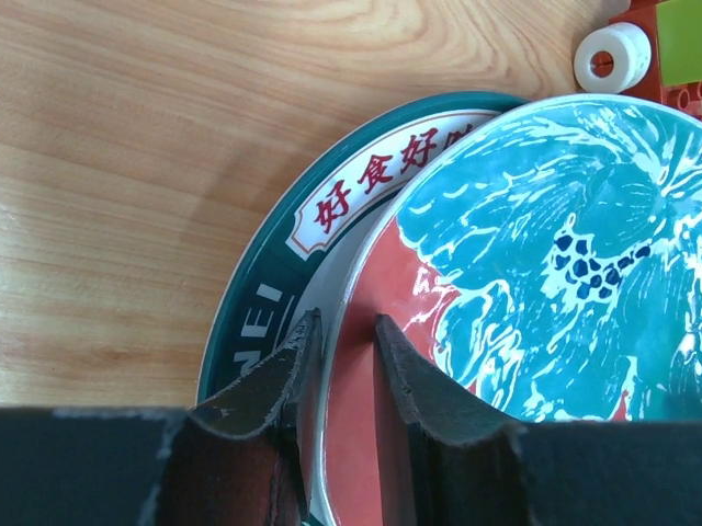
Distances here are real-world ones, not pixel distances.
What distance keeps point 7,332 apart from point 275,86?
98 mm

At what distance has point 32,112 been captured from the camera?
4.49 inches

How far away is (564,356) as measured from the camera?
18.9 cm

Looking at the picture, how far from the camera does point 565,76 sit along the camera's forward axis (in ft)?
0.669

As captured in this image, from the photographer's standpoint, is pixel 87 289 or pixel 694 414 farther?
pixel 694 414

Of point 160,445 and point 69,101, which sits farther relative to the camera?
point 69,101

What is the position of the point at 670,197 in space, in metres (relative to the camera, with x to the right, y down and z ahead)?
(0.128, -0.026, 0.188)

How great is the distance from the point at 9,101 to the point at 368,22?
0.342 ft

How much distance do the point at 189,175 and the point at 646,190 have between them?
170mm

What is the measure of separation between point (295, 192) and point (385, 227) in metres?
0.028

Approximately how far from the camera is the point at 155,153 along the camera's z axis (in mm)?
129

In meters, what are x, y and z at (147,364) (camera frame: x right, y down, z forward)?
(-0.059, 0.029, 0.136)

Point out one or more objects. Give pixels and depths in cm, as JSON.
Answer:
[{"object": "green-rimmed plate", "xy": [259, 274], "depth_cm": 12.9}]

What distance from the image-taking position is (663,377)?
0.207 m

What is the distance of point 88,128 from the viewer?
120 mm

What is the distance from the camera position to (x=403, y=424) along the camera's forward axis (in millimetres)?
68

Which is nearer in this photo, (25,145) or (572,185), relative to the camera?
(25,145)

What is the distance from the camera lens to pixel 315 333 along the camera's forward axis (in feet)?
0.411
